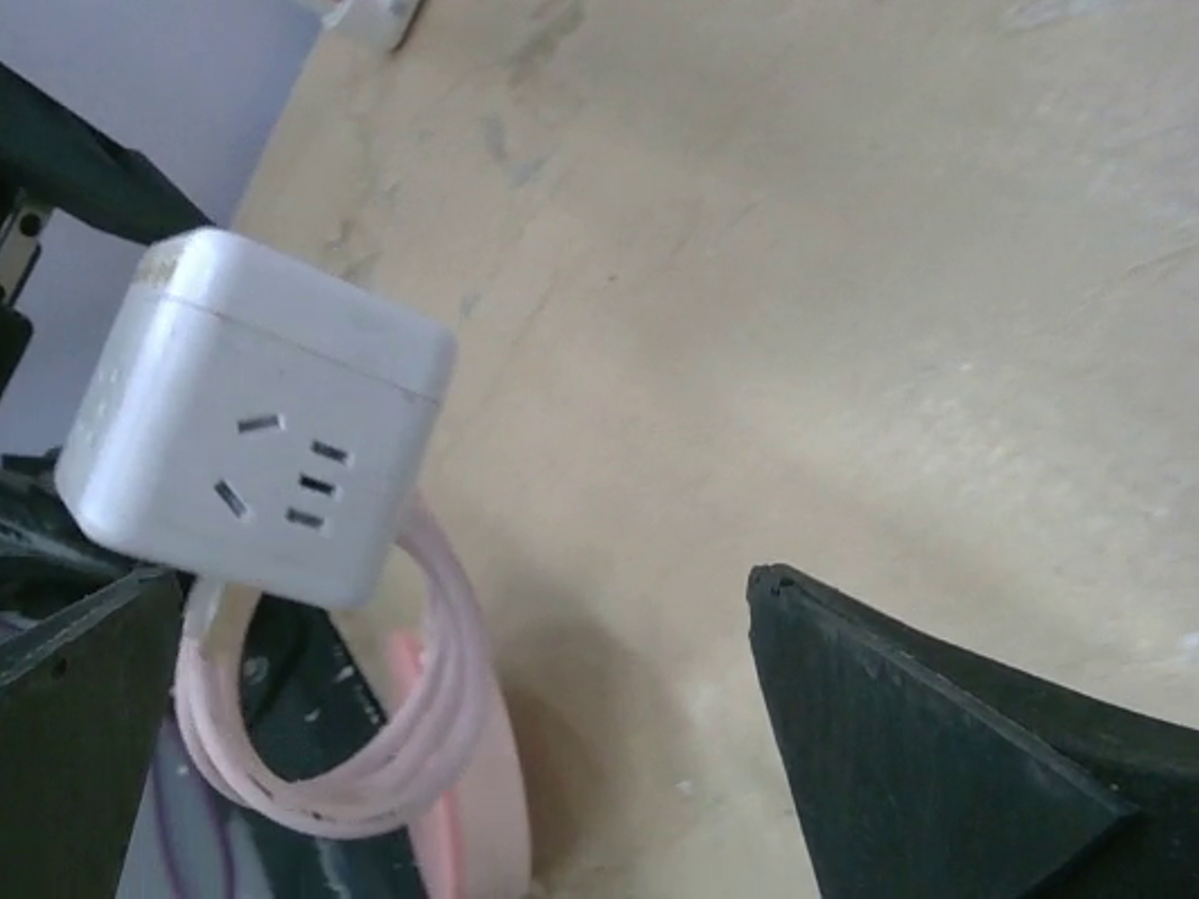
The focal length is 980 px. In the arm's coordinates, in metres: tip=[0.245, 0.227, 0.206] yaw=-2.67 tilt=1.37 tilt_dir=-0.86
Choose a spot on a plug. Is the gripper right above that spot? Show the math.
Plug: pixel (244, 449)
Spot straight below the gripper: (1008, 671)
Gap right in the image ≈ -0.035 m
Gap up in the image ≈ 0.021 m
Image right, in the arm's axes = (cos(yaw), sin(yaw)) = (cos(-2.67), sin(-2.67)) = (-0.891, -0.454)
Image up, in the arm's axes = (-sin(yaw), cos(yaw)) = (0.454, -0.891)
Move = gap right × image right + gap up × image up = -0.035 × (-0.891, -0.454) + 0.021 × (0.454, -0.891) = (0.041, -0.003) m
New position = tip + move = (0.245, 0.227) + (0.041, -0.003) = (0.286, 0.224) m
Length of the move = √(0.041² + (-0.003)²) = 0.041 m
Lined up (within 0.02 m)? 0.041 ≥ 0.02, so no
